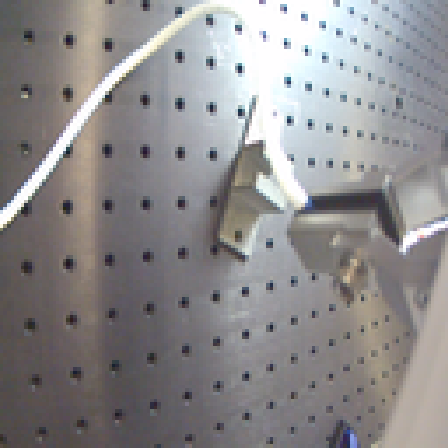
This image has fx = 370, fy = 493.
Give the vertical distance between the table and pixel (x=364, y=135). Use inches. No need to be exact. 0
